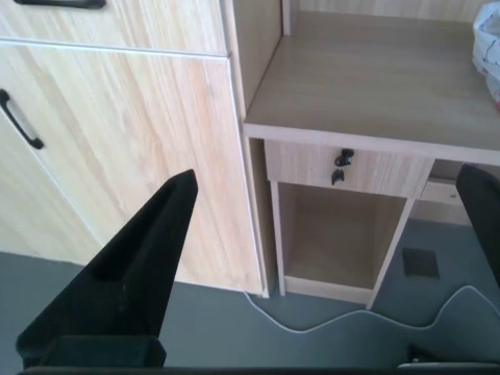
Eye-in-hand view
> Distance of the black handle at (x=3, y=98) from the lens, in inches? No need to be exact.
22 in
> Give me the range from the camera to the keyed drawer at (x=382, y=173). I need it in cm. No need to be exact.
60 cm
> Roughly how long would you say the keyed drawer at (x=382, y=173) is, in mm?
284 mm
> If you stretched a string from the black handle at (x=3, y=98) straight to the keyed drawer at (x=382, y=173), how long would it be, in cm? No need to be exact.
65 cm
